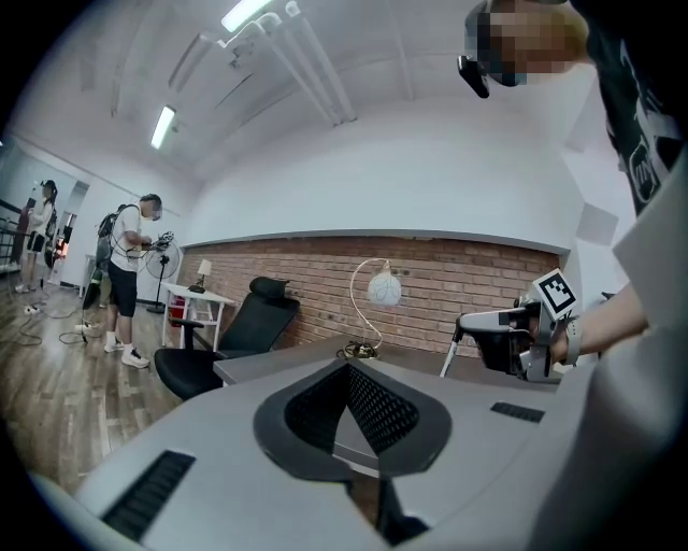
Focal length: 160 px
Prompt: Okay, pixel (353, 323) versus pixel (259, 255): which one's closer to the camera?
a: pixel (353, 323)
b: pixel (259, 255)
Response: a

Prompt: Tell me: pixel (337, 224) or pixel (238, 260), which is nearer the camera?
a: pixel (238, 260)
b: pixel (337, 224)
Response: b

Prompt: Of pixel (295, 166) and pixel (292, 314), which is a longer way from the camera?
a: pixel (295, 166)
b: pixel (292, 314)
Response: a

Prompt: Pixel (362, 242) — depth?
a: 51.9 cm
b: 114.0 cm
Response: b

